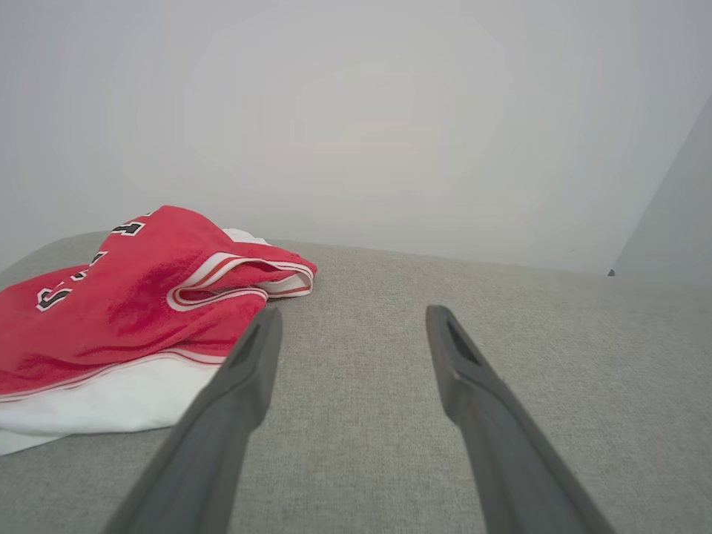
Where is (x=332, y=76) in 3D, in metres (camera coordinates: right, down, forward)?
(-0.031, -0.255, 0.474)

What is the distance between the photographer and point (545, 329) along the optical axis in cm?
31.1

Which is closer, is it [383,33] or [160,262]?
[160,262]

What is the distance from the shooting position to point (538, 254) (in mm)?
659

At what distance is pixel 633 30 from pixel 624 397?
50.4 cm

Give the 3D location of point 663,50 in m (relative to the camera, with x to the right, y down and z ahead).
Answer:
(0.437, -0.308, 0.480)

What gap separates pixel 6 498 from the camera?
186 mm

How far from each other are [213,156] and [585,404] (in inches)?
20.83

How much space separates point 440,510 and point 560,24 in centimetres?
57.0

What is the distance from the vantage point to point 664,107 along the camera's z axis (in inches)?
20.69

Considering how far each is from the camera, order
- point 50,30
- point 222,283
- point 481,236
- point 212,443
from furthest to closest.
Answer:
point 481,236
point 50,30
point 222,283
point 212,443

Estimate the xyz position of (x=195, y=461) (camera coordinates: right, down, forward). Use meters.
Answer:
(-0.028, 0.034, 0.064)

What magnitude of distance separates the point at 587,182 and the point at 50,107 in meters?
0.815

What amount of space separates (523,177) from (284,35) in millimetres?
411

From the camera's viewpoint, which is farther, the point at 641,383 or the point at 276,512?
the point at 641,383

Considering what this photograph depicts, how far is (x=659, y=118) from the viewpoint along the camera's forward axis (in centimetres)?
53.5

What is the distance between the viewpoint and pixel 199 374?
0.225 meters

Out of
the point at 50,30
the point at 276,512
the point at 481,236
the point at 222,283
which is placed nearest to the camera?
the point at 276,512

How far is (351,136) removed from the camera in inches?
20.57

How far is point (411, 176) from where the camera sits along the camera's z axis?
562mm

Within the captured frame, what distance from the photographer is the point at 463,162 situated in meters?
0.555

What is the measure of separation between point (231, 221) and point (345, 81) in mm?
279

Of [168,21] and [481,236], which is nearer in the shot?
[168,21]
